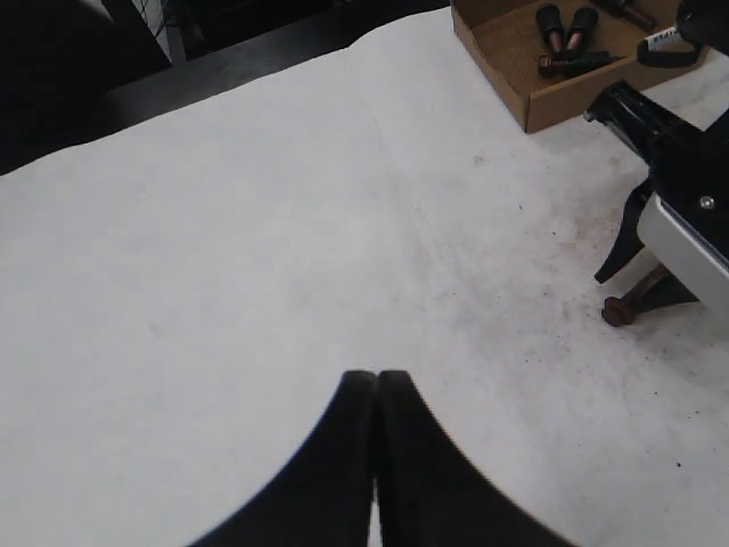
Camera-to-spot at pixel (613,291) range? [centimetres]
=> 36.4
Depth estimate for the cardboard box located at (535,108), please. [centimetres]
=> 42.2
i need the depth for the spot at pixel (256,192)
[centimetres]
=> 47.1
If I'm looking through this camera, how far away is the spot at pixel (687,75)? [centimetres]
=> 44.6
